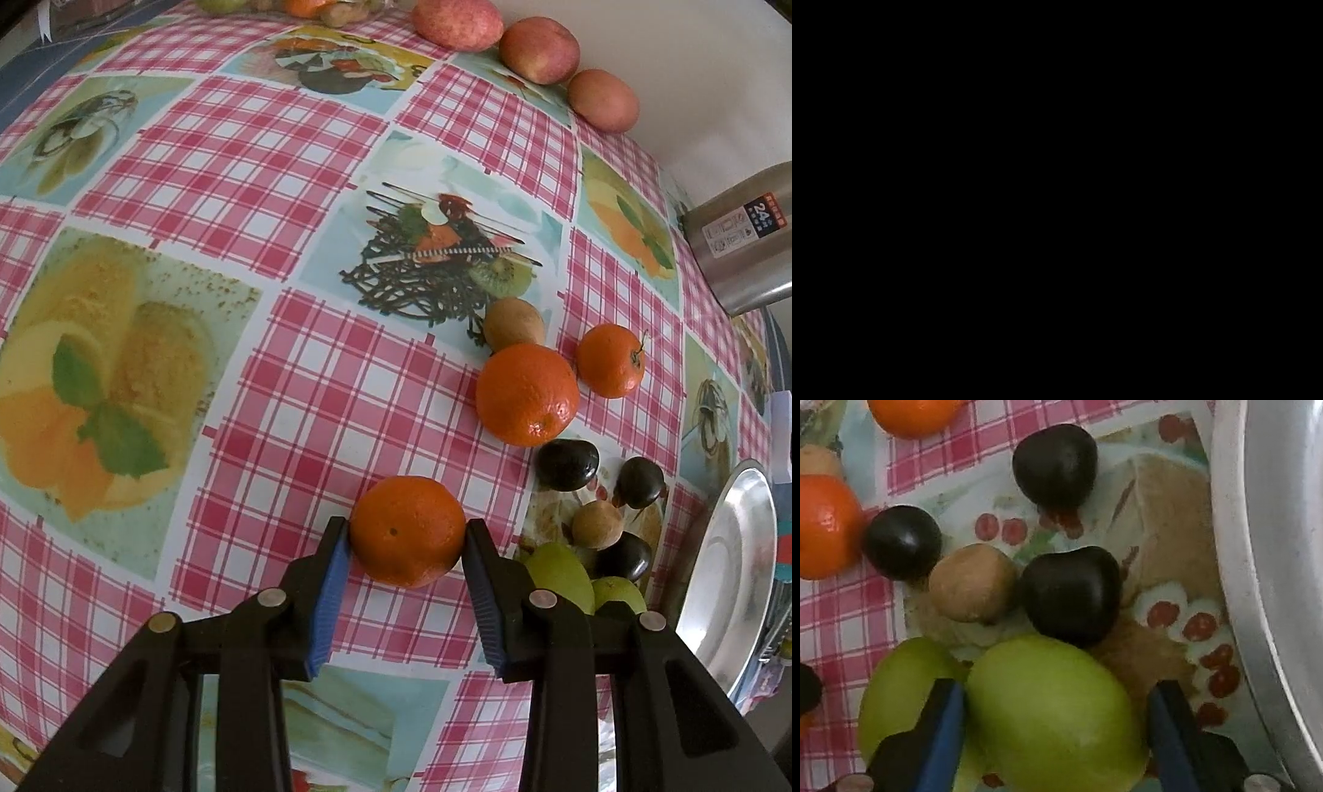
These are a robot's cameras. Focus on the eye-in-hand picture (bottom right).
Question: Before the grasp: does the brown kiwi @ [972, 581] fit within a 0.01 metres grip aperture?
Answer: No

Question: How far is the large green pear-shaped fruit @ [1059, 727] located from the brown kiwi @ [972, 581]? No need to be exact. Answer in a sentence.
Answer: A string stretched from the large green pear-shaped fruit @ [1059, 727] to the brown kiwi @ [972, 581] would measure 0.05 metres.

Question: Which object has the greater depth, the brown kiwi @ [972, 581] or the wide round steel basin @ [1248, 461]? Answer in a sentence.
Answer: Of the brown kiwi @ [972, 581] and the wide round steel basin @ [1248, 461], the camera is farther from the brown kiwi.

